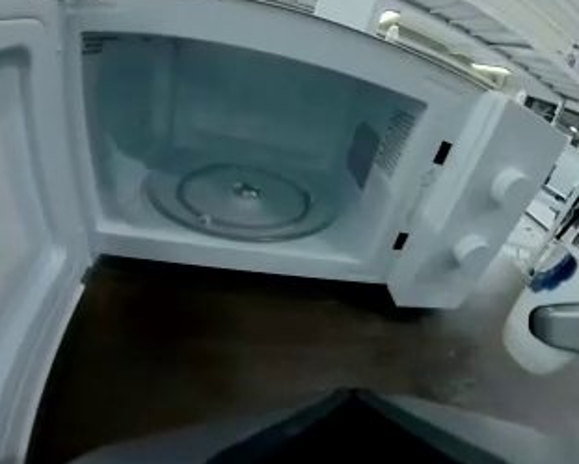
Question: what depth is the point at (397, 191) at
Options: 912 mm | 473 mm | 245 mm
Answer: 245 mm

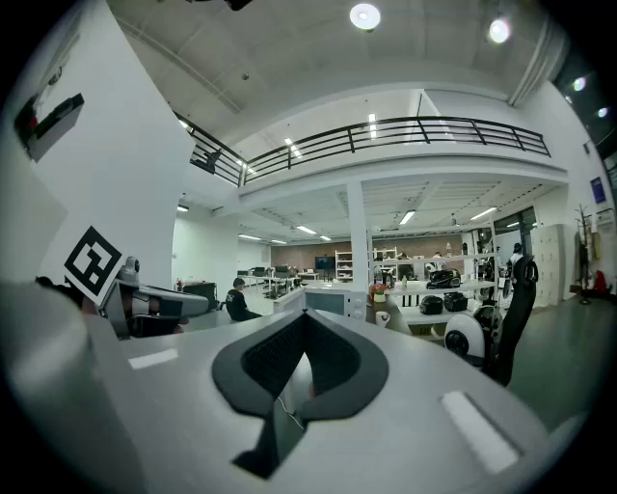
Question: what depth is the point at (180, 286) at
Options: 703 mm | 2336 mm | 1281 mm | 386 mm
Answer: 2336 mm

